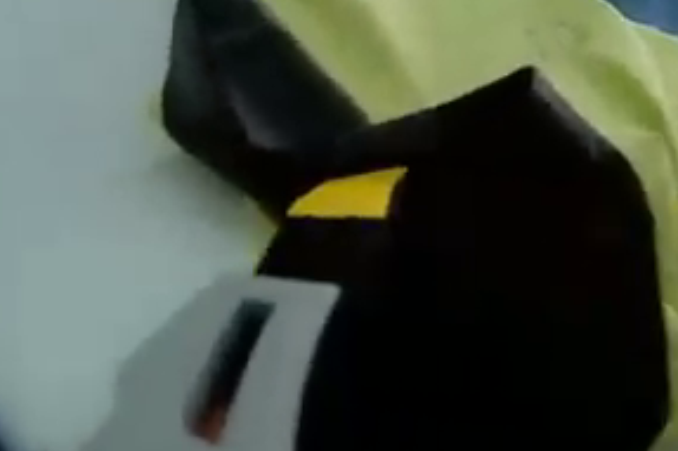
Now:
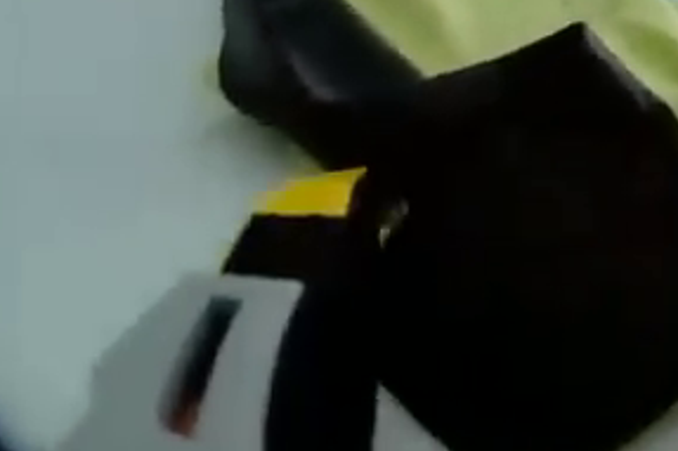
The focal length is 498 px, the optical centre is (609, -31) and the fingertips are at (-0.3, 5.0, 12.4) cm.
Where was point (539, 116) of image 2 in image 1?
[482, 169]
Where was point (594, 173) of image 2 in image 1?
[538, 230]
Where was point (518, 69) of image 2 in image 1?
[461, 117]
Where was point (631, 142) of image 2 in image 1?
[584, 193]
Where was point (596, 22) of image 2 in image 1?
[555, 60]
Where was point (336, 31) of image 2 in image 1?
[282, 69]
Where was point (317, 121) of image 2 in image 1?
[256, 167]
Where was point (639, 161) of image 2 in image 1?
[593, 212]
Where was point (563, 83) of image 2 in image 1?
[509, 132]
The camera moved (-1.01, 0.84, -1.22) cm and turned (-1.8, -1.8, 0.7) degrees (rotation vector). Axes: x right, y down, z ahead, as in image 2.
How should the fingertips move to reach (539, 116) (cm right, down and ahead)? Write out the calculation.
In image 1: (482, 169)
Lens distortion: too large to triangulate
Depth by eye ~ 14.7 cm
Right of the camera ~ -2.2 cm
Down from the camera ~ 4.5 cm
Offset = (right, down, depth) - fingertips = (-2.2, 4.5, 14.7) - (-0.3, 5.0, 12.4) = (-1.9, -0.5, 2.3) cm
Between the fingers? no
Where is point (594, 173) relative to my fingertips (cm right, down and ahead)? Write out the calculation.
In image 1: (538, 230)
Lens distortion: too large to triangulate
Depth by eye ~ 13.9 cm
Right of the camera ~ -0.5 cm
Down from the camera ~ 6.1 cm
Offset = (right, down, depth) - fingertips = (-0.5, 6.1, 13.9) - (-0.3, 5.0, 12.4) = (-0.2, 1.1, 1.5) cm
Between the fingers? maybe
